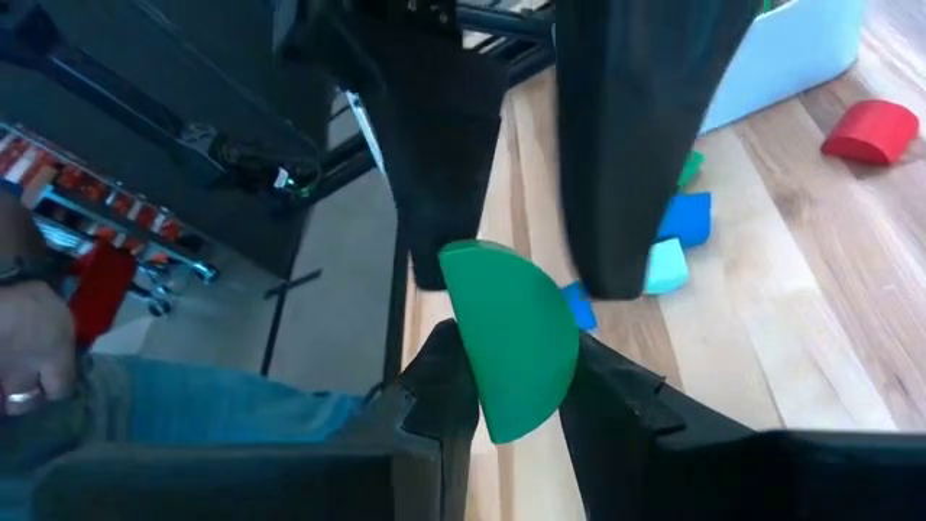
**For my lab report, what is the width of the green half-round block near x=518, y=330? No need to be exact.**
21 millimetres

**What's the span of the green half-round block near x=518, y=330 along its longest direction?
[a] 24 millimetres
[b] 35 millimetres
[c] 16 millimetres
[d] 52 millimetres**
b

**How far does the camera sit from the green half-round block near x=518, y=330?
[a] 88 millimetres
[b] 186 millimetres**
a

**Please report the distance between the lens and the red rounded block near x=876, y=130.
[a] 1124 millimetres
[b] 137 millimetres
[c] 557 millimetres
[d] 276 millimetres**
d

